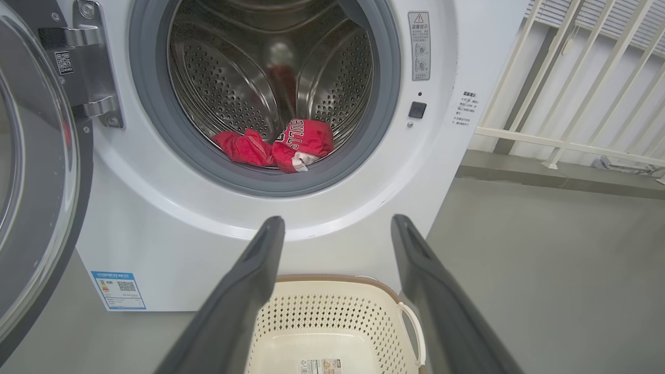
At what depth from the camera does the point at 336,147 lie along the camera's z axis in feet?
1.541

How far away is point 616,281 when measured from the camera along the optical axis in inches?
34.59

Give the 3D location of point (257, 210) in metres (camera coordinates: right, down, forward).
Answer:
(-0.124, 0.040, 0.451)

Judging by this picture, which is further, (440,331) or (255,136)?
(255,136)

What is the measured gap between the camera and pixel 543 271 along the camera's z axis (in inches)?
34.15

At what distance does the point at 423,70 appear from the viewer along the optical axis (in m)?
0.373

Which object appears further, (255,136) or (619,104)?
(619,104)

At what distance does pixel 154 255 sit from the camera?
0.447 metres

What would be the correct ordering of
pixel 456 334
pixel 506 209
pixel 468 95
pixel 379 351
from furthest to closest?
pixel 506 209 > pixel 379 351 > pixel 468 95 > pixel 456 334

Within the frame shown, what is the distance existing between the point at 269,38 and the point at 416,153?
452 mm

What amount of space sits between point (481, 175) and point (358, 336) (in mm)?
1227

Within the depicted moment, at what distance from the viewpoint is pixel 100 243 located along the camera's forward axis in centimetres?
42.1

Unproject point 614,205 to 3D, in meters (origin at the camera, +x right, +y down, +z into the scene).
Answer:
(1.630, 0.105, 1.462)

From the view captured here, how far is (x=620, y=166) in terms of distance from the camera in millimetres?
1723

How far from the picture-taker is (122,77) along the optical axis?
32.8 cm

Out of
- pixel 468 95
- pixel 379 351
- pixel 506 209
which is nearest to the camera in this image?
pixel 468 95

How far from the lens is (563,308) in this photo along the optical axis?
0.736 m

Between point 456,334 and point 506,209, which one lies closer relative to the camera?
point 456,334

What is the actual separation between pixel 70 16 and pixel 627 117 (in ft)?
7.916

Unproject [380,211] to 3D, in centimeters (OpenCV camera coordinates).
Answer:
(8.3, 4.3, 46.3)

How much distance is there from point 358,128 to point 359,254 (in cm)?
23.6

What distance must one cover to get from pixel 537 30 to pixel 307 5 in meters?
1.336

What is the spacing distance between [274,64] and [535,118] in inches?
62.50
